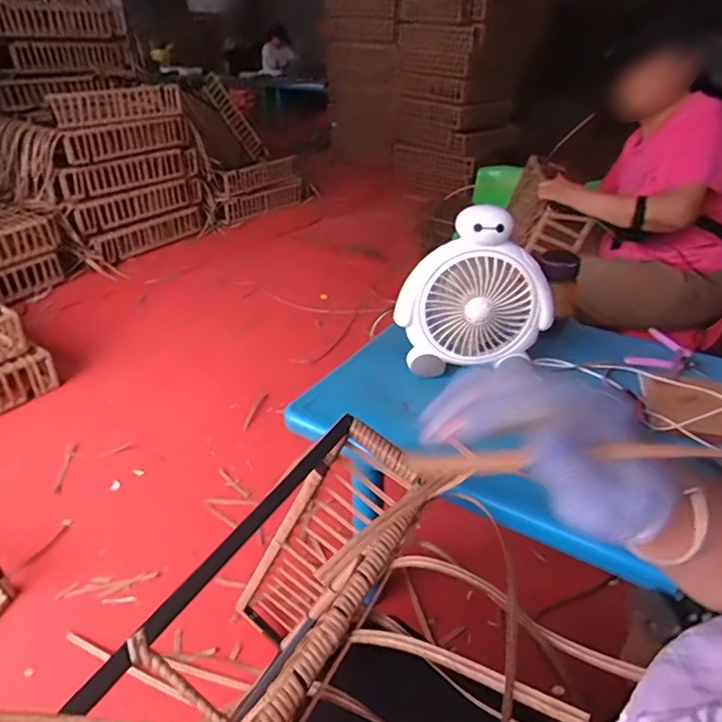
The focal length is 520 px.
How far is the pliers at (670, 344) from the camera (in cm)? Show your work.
Opposite edges: (625, 357), (683, 370)
Actual size across the line of sight: about 11.4 cm
Size in the image = sqrt((683 - 625)^2 + (370 - 357)^2) = 59 px
Distance = focal length * actual size / size in the image = 520 * 11.4 / 59 = 100.5 cm
